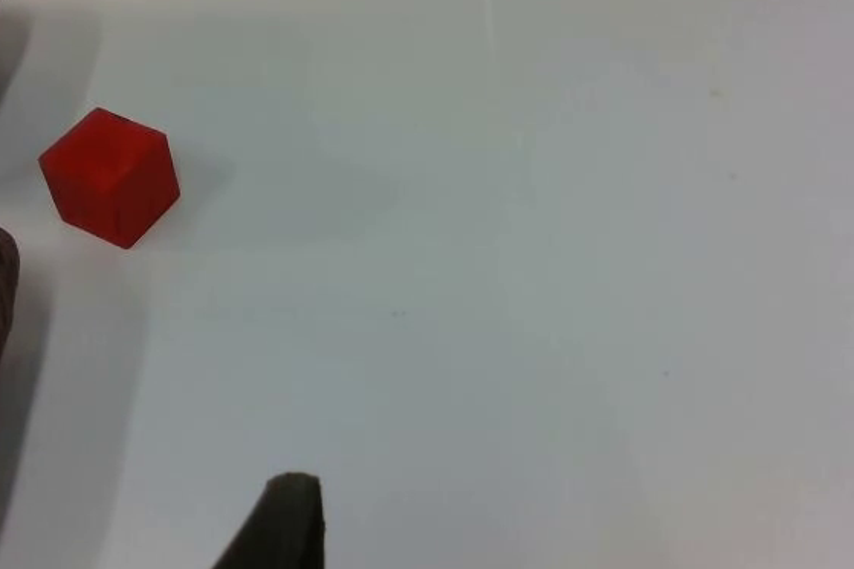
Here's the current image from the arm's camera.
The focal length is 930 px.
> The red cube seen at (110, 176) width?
7.7 centimetres
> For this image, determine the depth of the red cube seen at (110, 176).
49.5 centimetres
